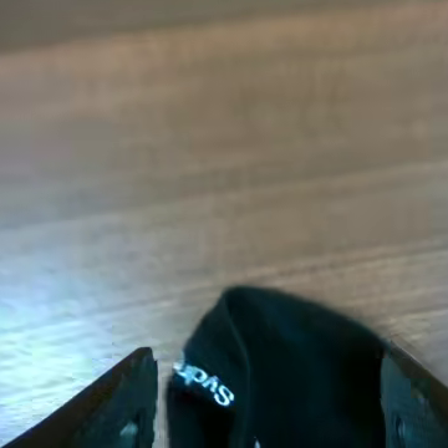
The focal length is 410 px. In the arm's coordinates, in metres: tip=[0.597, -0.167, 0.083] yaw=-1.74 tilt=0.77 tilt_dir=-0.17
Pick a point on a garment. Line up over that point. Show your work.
Garment: at (289, 380)
Where the gripper would land: (270, 361)
Error right in the image ≈ 0.008 m
Error up in the image ≈ -0.008 m
Image right, in the arm's axes = (cos(yaw), sin(yaw)) = (cos(-1.74), sin(-1.74)) = (-0.168, -0.986)
Image up, in the arm's axes = (-sin(yaw), cos(yaw)) = (0.986, -0.168)
Move = error right * image right + error up * image up = 0.008 * (-0.168, -0.986) + (-0.008) * (0.986, -0.168) = (-0.009, -0.007) m
Goal = tip + move = (0.597, -0.167) + (-0.009, -0.007) = (0.588, -0.174) m
Length of the move = sqrt((-0.009)^2 + (-0.007)^2) = 0.011 m
Lined up before moving (within 0.02 m)? 0.011 < 0.02, so yes
